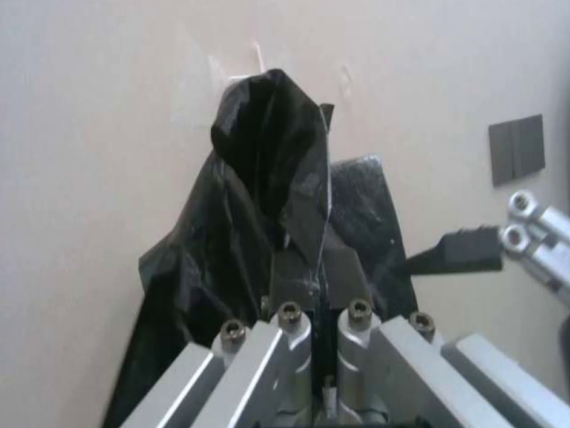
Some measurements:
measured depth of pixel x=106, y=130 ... 292 millimetres
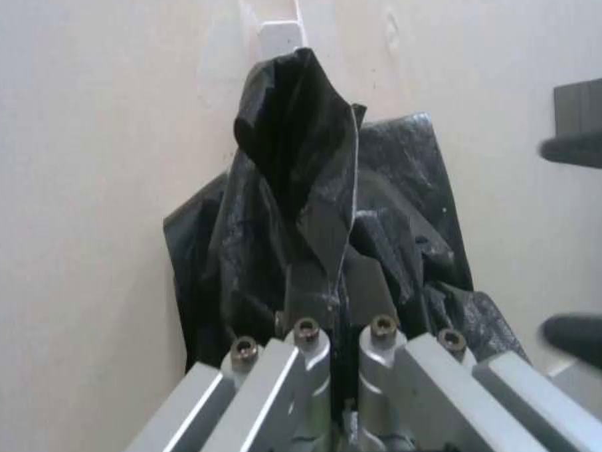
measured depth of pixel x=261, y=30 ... 326 millimetres
